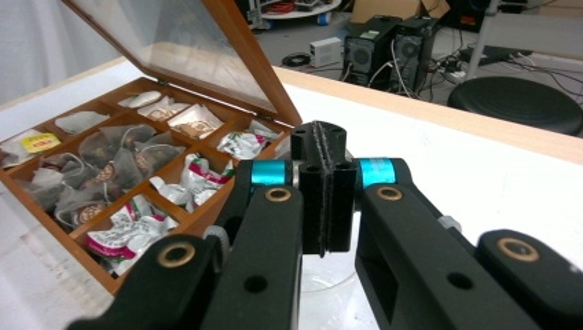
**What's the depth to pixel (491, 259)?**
58 millimeters

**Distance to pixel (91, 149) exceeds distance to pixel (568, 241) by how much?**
60 millimeters

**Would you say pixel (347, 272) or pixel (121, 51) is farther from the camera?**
pixel (121, 51)

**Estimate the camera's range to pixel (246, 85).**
265 millimeters

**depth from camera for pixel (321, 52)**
1987 millimeters

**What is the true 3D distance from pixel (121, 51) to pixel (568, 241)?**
500 millimeters

